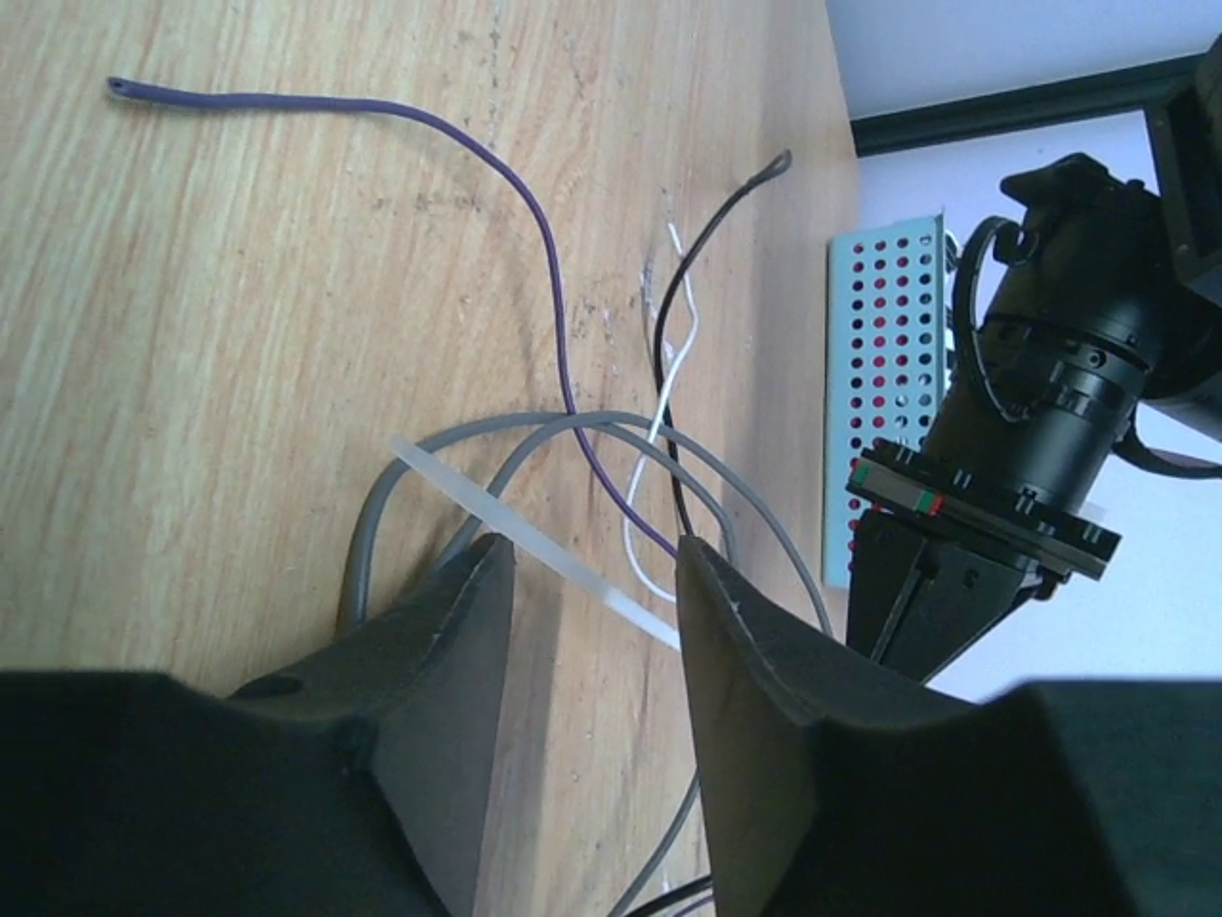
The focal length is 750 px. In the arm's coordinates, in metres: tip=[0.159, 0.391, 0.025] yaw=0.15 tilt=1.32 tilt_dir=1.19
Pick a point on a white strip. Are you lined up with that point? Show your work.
White strip: at (455, 486)
Spot straight below the gripper: (496, 553)
Offset right in the image ~ -0.017 m
Offset up in the image ~ 0.014 m
Image right, in the arm's axes = (cos(yaw), sin(yaw)) = (cos(0.15), sin(0.15)) = (0.989, 0.149)
Image up, in the arm's axes = (-sin(yaw), cos(yaw)) = (-0.149, 0.989)
Move = offset right * image right + offset up * image up = -0.017 * (0.989, 0.149) + 0.014 * (-0.149, 0.989) = (-0.019, 0.011) m
Target = tip + move = (0.159, 0.391) + (-0.019, 0.011) = (0.140, 0.402) m
Length of the move = sqrt((-0.019)**2 + 0.011**2) = 0.022 m
Lined up (within 0.02 m)? 0.022 >= 0.02, so no
